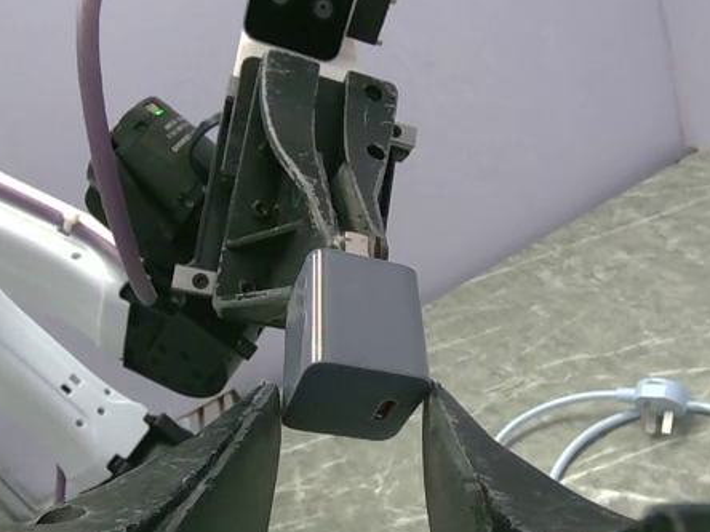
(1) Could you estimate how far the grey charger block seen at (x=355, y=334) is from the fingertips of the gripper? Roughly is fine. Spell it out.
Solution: two centimetres
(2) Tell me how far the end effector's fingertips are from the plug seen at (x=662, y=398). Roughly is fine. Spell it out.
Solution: thirty-eight centimetres
